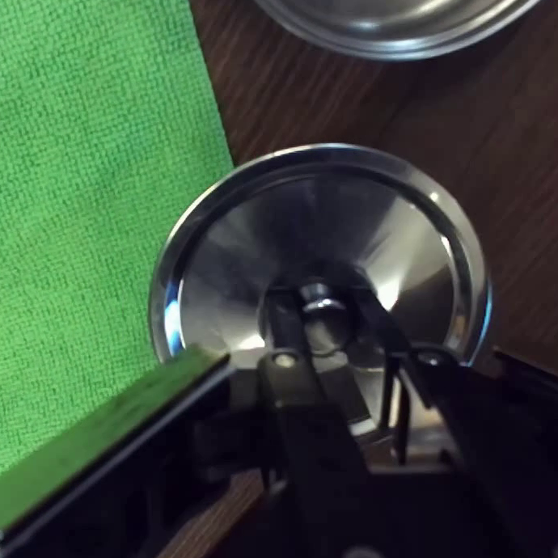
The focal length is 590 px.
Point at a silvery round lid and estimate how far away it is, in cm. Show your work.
Pixel: (332, 203)
Opposite edges: (158, 259), (480, 251)
Apparent size = sqrt((480 - 158)^2 + (259 - 251)^2) = 322 px
Real size: about 9.3 cm
Depth = focal length * real size / apparent size = 590 * 9.3 / 322 = 17.0 cm
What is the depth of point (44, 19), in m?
0.175
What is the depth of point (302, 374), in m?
0.120
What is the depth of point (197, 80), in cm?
18.1
